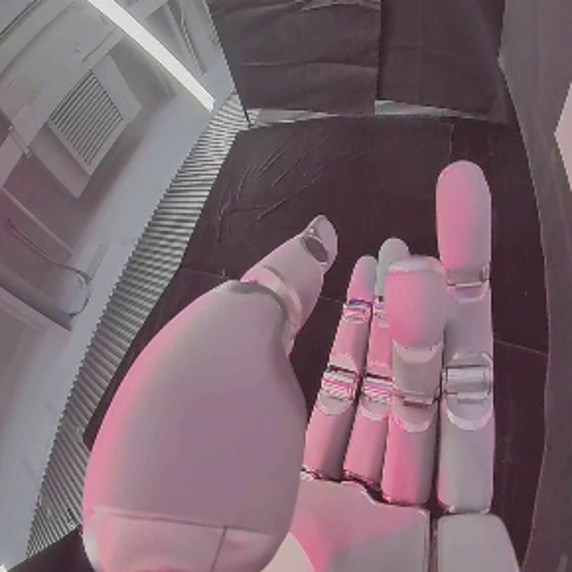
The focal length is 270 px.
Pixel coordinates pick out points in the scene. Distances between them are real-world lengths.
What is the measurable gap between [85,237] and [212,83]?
1492 mm

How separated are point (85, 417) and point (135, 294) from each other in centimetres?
50.0

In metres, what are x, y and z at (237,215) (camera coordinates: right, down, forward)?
(-0.207, -0.244, 1.142)

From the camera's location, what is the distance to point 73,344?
1.14 meters

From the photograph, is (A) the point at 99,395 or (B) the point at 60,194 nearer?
(A) the point at 99,395

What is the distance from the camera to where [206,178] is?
1406 millimetres

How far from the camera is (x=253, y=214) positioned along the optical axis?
3.626ft

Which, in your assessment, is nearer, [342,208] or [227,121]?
[342,208]

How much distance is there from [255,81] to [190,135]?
2.530 ft

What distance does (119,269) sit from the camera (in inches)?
50.77

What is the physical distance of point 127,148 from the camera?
5.730ft

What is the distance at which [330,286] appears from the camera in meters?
0.82

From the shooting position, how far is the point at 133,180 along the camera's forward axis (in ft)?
5.35

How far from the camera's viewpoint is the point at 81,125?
1350mm

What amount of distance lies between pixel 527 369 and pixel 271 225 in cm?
93.2

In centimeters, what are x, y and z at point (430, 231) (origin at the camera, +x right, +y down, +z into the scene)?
(44.8, -14.4, 76.3)

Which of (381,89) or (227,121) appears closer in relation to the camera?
(381,89)
